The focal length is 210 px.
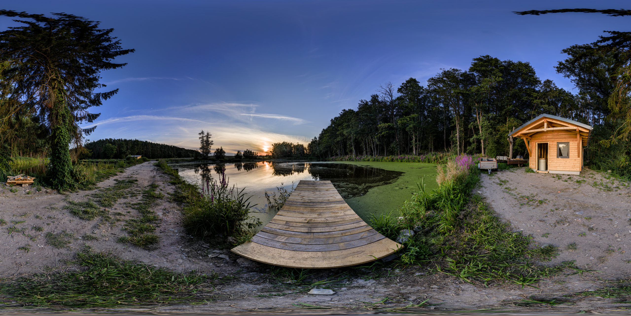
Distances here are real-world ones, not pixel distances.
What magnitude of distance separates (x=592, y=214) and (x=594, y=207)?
0.58 metres

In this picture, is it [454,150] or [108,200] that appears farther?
[454,150]

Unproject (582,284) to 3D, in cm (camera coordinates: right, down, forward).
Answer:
(308, 145, 238)

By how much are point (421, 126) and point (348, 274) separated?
30951 millimetres

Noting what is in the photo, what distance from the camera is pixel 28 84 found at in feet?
21.3

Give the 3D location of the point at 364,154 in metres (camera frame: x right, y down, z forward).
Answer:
(8.85, -0.56, 37.41)

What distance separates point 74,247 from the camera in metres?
3.27

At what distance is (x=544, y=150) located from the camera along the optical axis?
10352 millimetres

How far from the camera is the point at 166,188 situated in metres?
8.55

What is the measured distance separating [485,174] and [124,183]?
15.4 m

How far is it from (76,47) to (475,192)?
45.1 ft

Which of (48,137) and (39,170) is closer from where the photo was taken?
(48,137)

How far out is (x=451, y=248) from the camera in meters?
3.63

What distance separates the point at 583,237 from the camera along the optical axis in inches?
146

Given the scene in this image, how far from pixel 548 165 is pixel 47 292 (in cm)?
1532

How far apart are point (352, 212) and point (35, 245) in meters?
5.56

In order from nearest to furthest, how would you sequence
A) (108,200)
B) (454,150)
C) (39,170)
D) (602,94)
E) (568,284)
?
(568,284), (108,200), (39,170), (602,94), (454,150)

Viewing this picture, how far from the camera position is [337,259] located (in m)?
3.09

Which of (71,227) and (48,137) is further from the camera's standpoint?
(48,137)

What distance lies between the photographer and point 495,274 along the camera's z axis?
2695mm

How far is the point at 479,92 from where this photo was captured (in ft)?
71.3

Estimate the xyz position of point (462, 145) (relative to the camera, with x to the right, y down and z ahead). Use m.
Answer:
(19.22, -1.66, 27.03)

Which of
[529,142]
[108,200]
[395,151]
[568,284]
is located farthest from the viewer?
[395,151]
